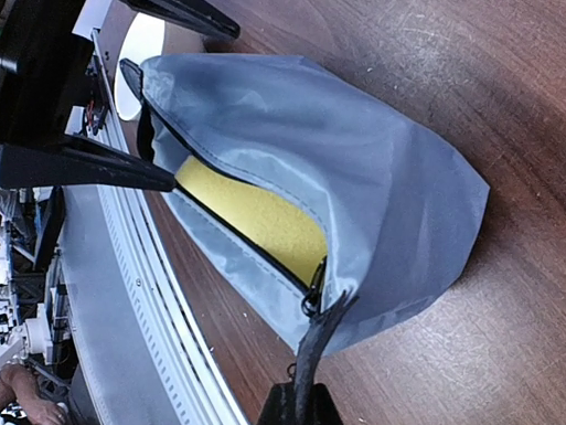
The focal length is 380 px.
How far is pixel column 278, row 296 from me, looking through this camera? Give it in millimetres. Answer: 125 millimetres
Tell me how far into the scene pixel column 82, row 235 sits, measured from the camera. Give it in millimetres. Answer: 661 millimetres
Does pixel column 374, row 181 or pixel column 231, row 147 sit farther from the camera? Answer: pixel column 231, row 147
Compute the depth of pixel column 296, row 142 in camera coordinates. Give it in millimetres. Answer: 129 millimetres
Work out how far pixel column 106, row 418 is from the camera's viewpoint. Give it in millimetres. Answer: 624 millimetres
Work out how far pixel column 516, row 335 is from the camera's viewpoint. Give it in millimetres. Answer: 149 millimetres
